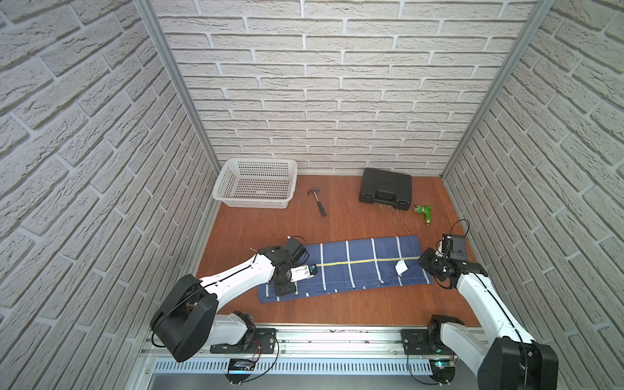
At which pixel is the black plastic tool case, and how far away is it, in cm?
(394, 188), 110.1 cm
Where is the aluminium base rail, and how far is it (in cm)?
(350, 346), 75.2 cm
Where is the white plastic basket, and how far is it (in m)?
(243, 182), 1.190 m
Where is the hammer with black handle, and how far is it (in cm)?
(314, 190), 115.0 cm
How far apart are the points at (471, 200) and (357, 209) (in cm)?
51.1
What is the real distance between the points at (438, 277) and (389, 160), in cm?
62.7
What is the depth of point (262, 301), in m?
0.841
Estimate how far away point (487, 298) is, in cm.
50.9
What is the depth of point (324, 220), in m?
1.056
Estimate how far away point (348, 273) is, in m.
0.897
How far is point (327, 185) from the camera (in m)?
1.193
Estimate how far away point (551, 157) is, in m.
0.684
